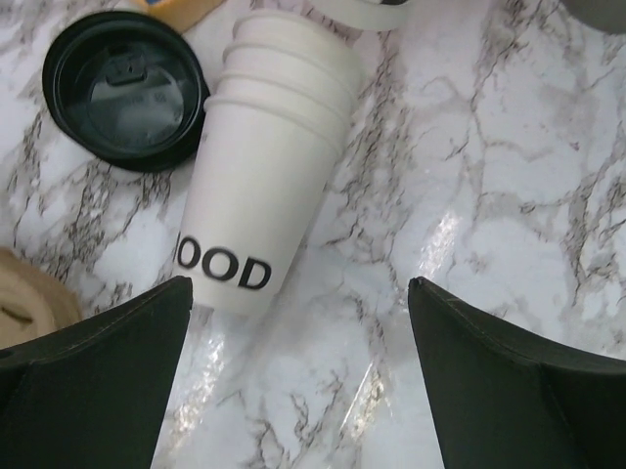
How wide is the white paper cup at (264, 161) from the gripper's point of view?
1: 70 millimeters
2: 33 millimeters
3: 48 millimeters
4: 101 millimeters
1
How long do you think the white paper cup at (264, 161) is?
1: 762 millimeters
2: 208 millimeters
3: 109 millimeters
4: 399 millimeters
3
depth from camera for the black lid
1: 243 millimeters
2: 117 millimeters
1
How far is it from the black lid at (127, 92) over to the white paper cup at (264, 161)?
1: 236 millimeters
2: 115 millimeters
2
